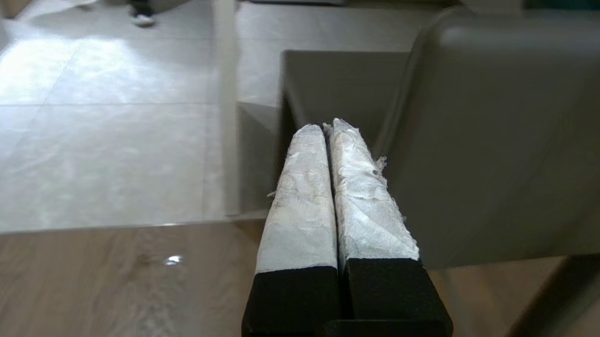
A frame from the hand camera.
depth reading for pixel (151, 111): 143.5 cm
farther from lens, pixel (582, 218) or pixel (122, 248): Pixel (122, 248)
distance camera to pixel (217, 232): 106.6 cm
more remote of pixel (107, 83) and pixel (50, 272): Pixel (107, 83)
